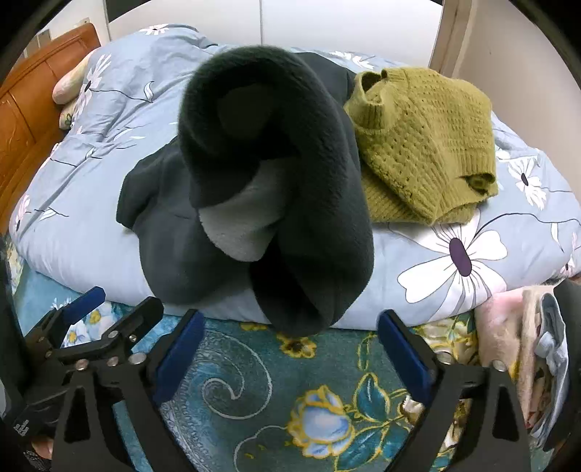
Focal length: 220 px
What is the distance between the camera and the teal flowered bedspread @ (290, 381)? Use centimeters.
Looking through the camera, the teal flowered bedspread @ (290, 381) is about 20 cm away.
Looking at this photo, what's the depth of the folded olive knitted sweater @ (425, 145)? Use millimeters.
From the lens, the folded olive knitted sweater @ (425, 145) is about 172 mm away.
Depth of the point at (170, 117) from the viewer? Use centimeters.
Relative to the camera, the point at (170, 117) sits at a depth of 37 cm.
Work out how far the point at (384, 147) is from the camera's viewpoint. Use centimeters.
The point at (384, 147) lies at roughly 18 cm from the camera.
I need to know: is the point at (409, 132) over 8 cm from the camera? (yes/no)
Yes
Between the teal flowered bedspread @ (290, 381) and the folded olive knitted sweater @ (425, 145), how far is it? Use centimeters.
As the crow flies, the folded olive knitted sweater @ (425, 145) to the teal flowered bedspread @ (290, 381) is 28 cm.
